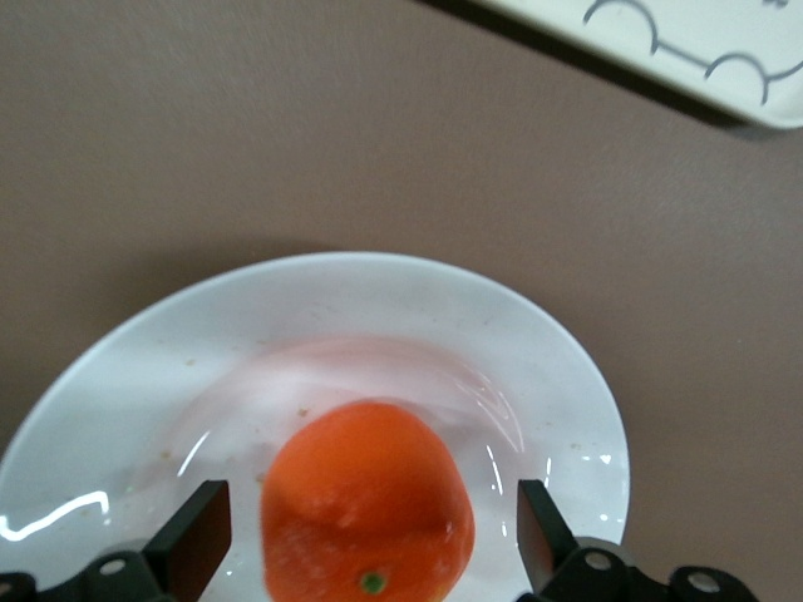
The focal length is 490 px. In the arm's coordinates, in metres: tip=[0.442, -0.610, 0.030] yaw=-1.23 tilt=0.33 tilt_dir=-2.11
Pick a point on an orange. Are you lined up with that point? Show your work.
Orange: at (369, 502)
Where the gripper would land: (374, 490)
Error right in the image ≈ -0.004 m
Error up in the image ≈ 0.010 m (as if seen from straight overhead; perspective puts the point's pixel below the landing spot)
Image right, in the arm's axes = (cos(yaw), sin(yaw)) = (cos(-1.23), sin(-1.23)) = (0.334, -0.942)
Image up, in the arm's axes = (-sin(yaw), cos(yaw)) = (0.942, 0.334)
Move = error right × image right + error up × image up = -0.004 × (0.334, -0.942) + 0.010 × (0.942, 0.334) = (0.008, 0.007) m
Goal = tip + move = (0.442, -0.610) + (0.008, 0.007) = (0.450, -0.603) m
Distance to move = √(0.008² + 0.007²) = 0.011 m
Lined up (within 0.02 m)? 0.011 < 0.02, so yes
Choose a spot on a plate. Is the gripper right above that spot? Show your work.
Plate: at (377, 301)
Where the gripper would land: (374, 490)
Error right in the image ≈ 0.007 m
Error up in the image ≈ 0.060 m
Image right, in the arm's axes = (cos(yaw), sin(yaw)) = (cos(-1.23), sin(-1.23)) = (0.334, -0.942)
Image up, in the arm's axes = (-sin(yaw), cos(yaw)) = (0.942, 0.334)
Move = error right × image right + error up × image up = 0.007 × (0.334, -0.942) + 0.060 × (0.942, 0.334) = (0.059, 0.013) m
Goal = tip + move = (0.442, -0.610) + (0.059, 0.013) = (0.501, -0.597) m
Distance to move = √(0.059² + 0.013²) = 0.060 m
Lined up (within 0.02 m)? 0.060 ≥ 0.02, so no
